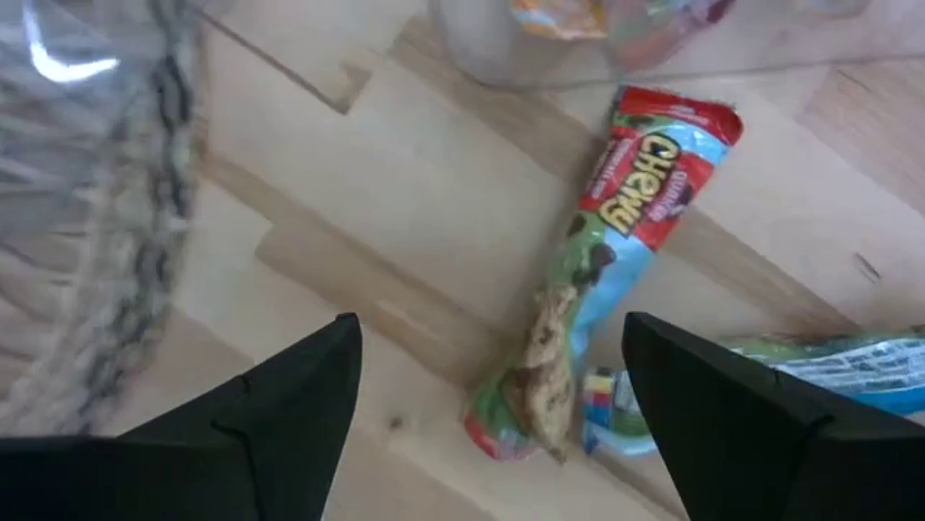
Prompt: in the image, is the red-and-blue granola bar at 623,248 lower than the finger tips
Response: Nope.

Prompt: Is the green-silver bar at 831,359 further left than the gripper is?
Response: nope

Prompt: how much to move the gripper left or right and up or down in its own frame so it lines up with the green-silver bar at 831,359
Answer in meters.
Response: You'd move 0.104 meters right and 0.024 meters down.

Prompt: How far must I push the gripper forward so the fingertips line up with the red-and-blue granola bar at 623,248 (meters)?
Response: 0.034 meters more.

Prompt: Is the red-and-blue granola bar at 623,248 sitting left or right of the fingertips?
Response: For the red-and-blue granola bar at 623,248, it's right.

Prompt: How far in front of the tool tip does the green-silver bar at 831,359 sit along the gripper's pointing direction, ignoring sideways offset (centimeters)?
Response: Still 2.8 centimeters.

